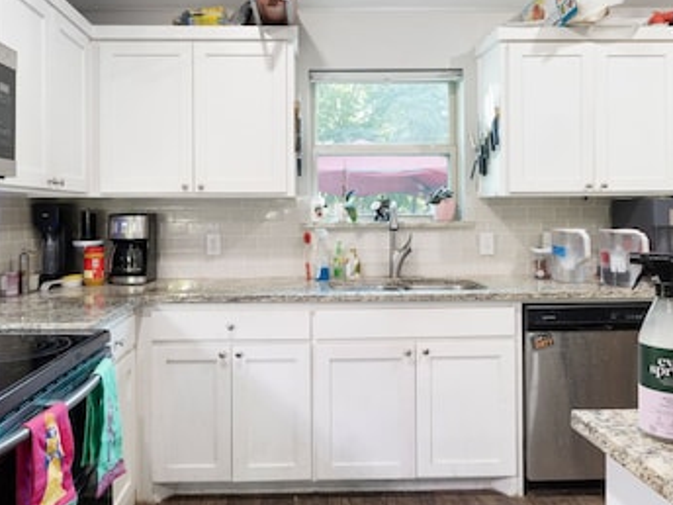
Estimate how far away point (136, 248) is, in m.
2.906
